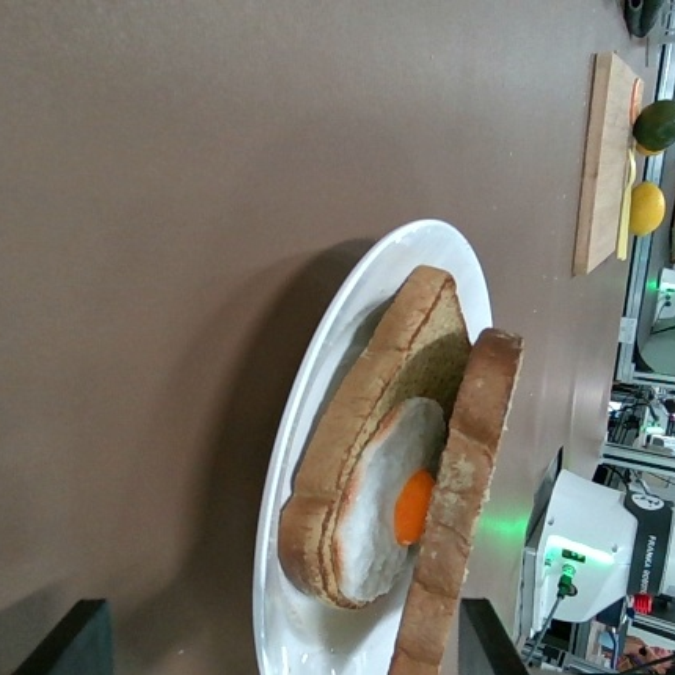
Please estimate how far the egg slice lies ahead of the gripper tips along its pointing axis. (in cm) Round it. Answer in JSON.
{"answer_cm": 9}

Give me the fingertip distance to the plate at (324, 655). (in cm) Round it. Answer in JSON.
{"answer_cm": 11}

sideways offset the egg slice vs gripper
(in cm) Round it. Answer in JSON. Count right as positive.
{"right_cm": 4}

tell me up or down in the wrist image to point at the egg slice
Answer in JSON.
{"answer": "up"}

